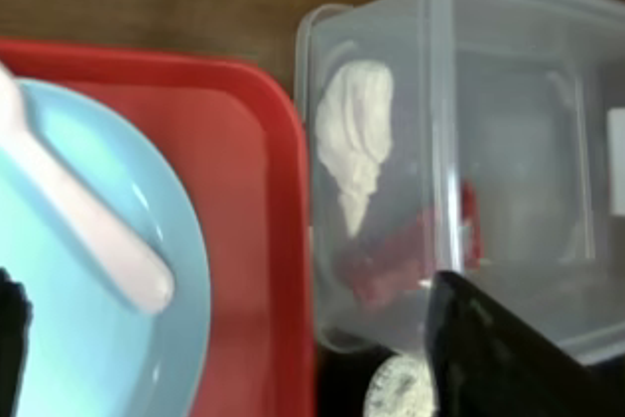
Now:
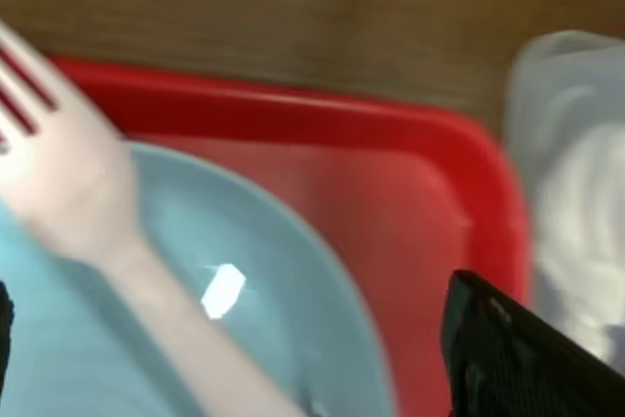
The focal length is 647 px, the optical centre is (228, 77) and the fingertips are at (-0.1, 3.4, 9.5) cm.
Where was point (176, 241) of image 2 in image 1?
[53, 136]
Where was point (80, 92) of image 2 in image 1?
out of view
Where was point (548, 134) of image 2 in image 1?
[325, 72]
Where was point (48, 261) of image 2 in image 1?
out of view
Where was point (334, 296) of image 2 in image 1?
[162, 174]
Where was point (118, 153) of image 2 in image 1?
[13, 86]
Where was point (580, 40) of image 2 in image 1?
[333, 9]
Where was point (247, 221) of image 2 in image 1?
[100, 127]
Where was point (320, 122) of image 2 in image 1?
[151, 69]
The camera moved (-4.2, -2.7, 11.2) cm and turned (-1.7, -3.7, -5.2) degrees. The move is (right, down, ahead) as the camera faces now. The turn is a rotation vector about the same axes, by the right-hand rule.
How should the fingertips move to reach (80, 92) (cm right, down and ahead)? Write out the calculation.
In image 1: out of view, so can't triangulate
Depth by eye ≈ 14.2 cm
Right of the camera = (x − centre x) × depth ÷ focal length = (80 − 228) × 14.2 ÷ 647 = -3.2 cm
Down from the camera = (y − centre y) × depth ÷ focal length = (92 − 77) × 14.2 ÷ 647 = 0.3 cm
From the fingertips = (right, down, depth) − fingertips = (-3.2, 0.3, 14.2) − (-0.1, 3.4, 9.5) = (-3.1, -3.1, 4.7) cm
Would closing now pinch that exact spot? no
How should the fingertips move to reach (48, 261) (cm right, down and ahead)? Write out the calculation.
In image 1: out of view, so can't triangulate
Depth by eye ≈ 14.5 cm
Right of the camera = (x − centre x) × depth ÷ focal length = (48 − 228) × 14.5 ÷ 647 = -4.0 cm
Down from the camera = (y − centre y) × depth ÷ focal length = (261 − 77) × 14.5 ÷ 647 = 4.1 cm
From the fingertips = (right, down, depth) − fingertips = (-4.0, 4.1, 14.5) − (-0.1, 3.4, 9.5) = (-3.9, 0.7, 5.0) cm
Would closing now pinch that exact spot? no
